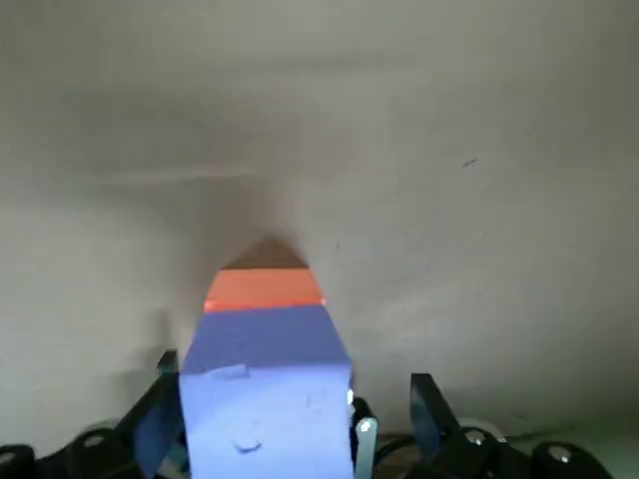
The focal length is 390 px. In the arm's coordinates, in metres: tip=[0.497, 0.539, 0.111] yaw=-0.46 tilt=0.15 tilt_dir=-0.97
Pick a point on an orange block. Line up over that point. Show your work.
Orange block: at (261, 288)
Spot straight below the gripper: (299, 376)
Error right in the picture ≈ -0.016 m
Error up in the picture ≈ 0.019 m
Picture right, in the arm's axes = (cos(yaw), sin(yaw)) = (cos(-0.46), sin(-0.46)) = (0.896, -0.444)
Picture up, in the arm's axes = (-sin(yaw), cos(yaw)) = (0.444, 0.896)
Move = error right × picture right + error up × picture up = -0.016 × (0.896, -0.444) + 0.019 × (0.444, 0.896) = (-0.006, 0.024) m
New position = tip + move = (0.497, 0.539) + (-0.006, 0.024) = (0.491, 0.563) m
Length of the move = √((-0.006)² + 0.024²) = 0.025 m
Lined up before moving (within 0.02 m)? 0.025 ≥ 0.02, so no
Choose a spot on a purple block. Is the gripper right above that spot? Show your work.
Purple block: at (265, 378)
Spot straight below the gripper: (299, 376)
Error right in the picture ≈ -0.013 m
Error up in the picture ≈ 0.017 m
Picture right, in the arm's axes = (cos(yaw), sin(yaw)) = (cos(-0.46), sin(-0.46)) = (0.896, -0.444)
Picture up, in the arm's axes = (-sin(yaw), cos(yaw)) = (0.444, 0.896)
Move = error right × picture right + error up × picture up = -0.013 × (0.896, -0.444) + 0.017 × (0.444, 0.896) = (-0.004, 0.021) m
New position = tip + move = (0.497, 0.539) + (-0.004, 0.021) = (0.493, 0.560) m
Length of the move = √((-0.004)² + 0.021²) = 0.021 m
Lined up (within 0.02 m)? 0.021 ≥ 0.02, so no
